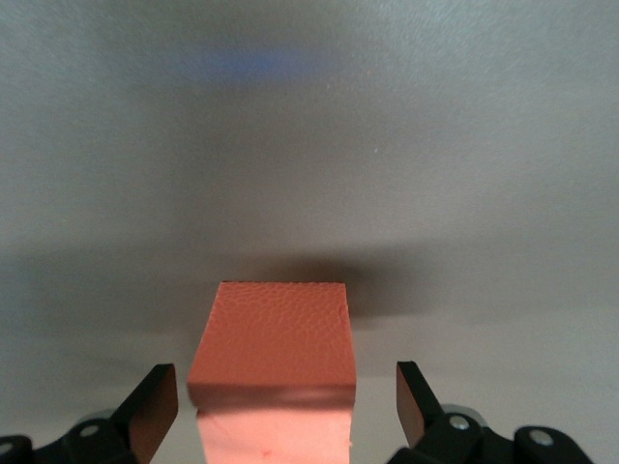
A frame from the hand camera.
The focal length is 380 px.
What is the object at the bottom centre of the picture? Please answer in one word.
Block
Depth reading at the orange block at (272, 360)? Reply in plain English.
Depth: 132 mm.
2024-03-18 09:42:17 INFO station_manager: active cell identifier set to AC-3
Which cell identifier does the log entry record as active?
AC-3
How far is point (389, 300) located from point (7, 234)? Reply in plain English.
approx 177 mm
Distance from point (412, 230) to the orange block at (272, 360)? Reply in plain English.
They're about 81 mm apart.
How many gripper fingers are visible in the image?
Two fingers
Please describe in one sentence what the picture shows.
A reddish-orange block with a textured surface rests on a plain grey surface between the two black fingers of a gripper.
